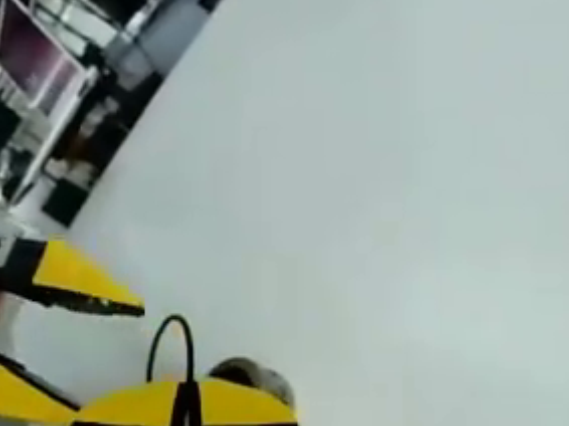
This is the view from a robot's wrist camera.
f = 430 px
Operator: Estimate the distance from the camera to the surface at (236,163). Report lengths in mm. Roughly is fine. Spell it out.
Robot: Three hundred ten millimetres
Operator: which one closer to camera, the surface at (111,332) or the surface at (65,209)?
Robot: The surface at (111,332)
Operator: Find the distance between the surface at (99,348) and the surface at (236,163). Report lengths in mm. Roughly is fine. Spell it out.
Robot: One hundred seventy-nine millimetres
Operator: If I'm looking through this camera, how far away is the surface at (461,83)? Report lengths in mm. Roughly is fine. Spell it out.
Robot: One hundred eighty-four millimetres
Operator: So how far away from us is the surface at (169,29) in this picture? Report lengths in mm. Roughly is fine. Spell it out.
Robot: Two thousand one hundred forty-two millimetres
